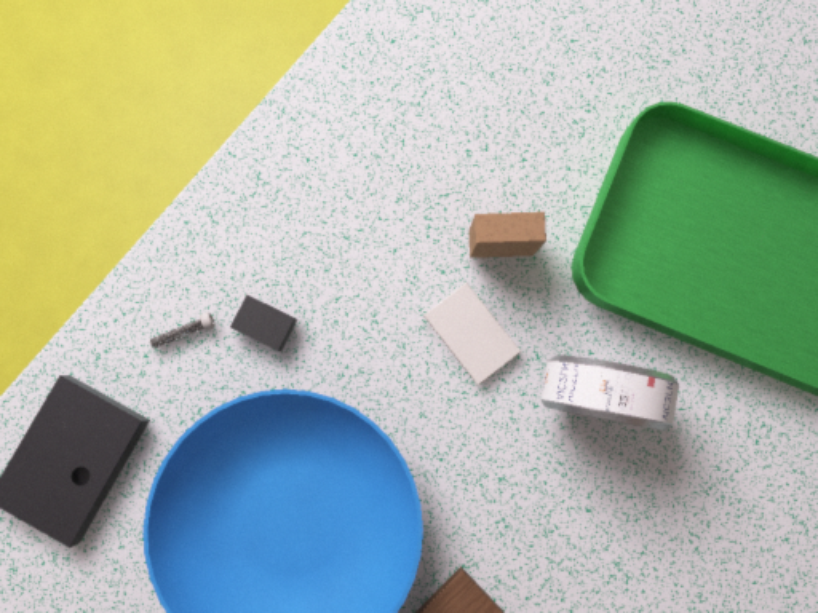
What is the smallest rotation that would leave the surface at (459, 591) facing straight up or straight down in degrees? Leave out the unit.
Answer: 1
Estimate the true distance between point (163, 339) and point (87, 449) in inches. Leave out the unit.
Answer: 3.5
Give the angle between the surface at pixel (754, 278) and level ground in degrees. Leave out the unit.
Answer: 0
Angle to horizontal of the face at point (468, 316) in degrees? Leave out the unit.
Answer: 0
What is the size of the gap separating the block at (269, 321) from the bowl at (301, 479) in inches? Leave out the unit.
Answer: 1.4
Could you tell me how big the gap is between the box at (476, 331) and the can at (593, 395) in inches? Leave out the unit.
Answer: 0.9
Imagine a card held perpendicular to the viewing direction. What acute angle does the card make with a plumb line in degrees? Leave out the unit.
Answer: 84
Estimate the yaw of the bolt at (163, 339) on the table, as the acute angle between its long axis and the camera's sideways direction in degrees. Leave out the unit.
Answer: 22
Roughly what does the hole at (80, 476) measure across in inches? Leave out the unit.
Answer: 0.5
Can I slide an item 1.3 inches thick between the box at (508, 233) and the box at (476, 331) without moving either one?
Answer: no
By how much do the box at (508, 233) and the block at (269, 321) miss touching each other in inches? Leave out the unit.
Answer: 5.2
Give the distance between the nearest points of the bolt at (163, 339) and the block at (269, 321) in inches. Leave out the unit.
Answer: 0.5
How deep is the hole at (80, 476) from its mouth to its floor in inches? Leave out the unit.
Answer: 0.4
